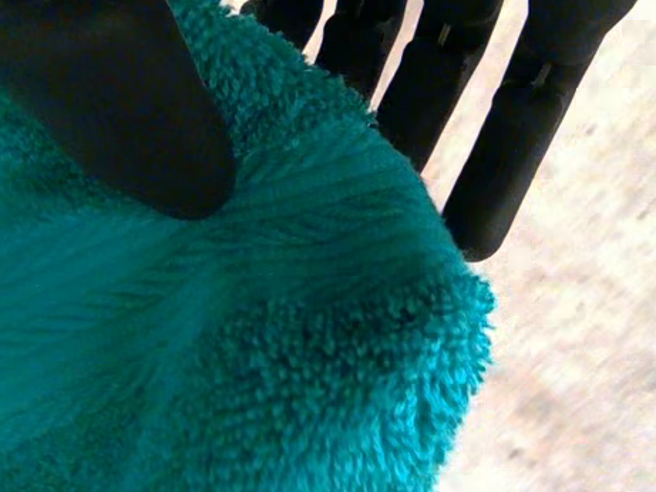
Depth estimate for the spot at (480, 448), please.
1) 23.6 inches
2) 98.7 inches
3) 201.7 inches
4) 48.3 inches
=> 1
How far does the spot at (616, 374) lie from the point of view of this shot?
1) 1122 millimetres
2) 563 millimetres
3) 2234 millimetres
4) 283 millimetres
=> 2
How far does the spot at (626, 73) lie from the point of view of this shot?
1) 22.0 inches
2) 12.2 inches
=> 1
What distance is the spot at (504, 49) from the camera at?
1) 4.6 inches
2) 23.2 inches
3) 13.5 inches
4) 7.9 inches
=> 2
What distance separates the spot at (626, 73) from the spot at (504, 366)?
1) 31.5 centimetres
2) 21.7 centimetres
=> 1
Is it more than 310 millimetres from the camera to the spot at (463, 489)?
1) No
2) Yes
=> 2
